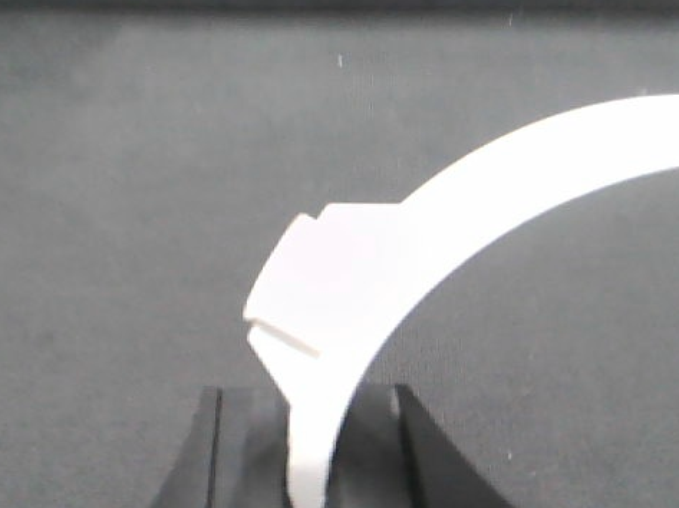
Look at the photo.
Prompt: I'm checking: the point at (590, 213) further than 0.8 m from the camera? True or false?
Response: false

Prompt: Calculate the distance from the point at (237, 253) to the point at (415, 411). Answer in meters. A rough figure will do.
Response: ~0.45 m

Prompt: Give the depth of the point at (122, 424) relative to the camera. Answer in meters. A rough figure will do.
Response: ~0.43 m

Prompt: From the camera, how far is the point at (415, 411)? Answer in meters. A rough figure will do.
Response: ~0.11 m

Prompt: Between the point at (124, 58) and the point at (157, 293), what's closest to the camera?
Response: the point at (157, 293)

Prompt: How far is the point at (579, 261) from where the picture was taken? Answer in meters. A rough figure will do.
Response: ~0.53 m

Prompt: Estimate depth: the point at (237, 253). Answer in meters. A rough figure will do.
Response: ~0.55 m

